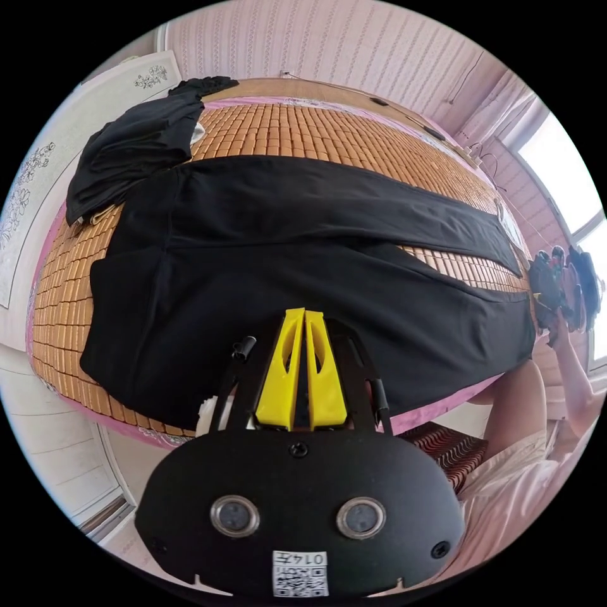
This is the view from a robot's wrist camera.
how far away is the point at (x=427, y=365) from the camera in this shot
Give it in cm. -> About 19.3 centimeters from the camera.
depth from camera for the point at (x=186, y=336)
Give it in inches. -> That's 6.2 inches.
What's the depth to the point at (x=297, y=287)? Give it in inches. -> Looks like 7.3 inches.
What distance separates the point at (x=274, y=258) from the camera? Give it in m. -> Maybe 0.189 meters.
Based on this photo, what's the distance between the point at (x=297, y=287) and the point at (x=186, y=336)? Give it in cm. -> About 12.8 centimeters.
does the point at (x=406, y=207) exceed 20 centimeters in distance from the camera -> Yes
